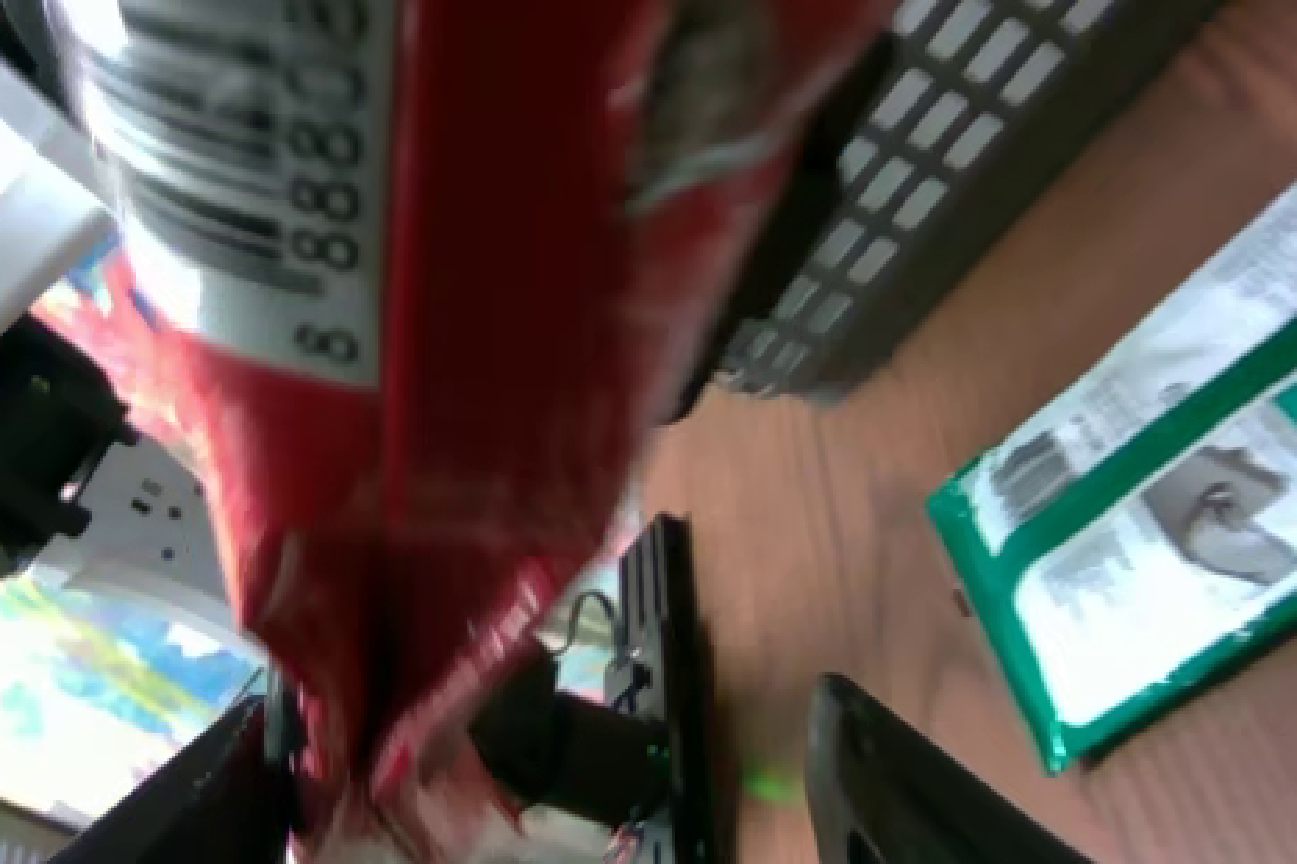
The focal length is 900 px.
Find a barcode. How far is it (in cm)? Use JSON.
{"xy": [1031, 473], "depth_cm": 35.7}
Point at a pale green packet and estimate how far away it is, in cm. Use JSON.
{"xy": [1192, 501], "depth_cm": 28.4}
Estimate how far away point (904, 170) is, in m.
0.433
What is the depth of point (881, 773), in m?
0.072
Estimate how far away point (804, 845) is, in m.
0.408
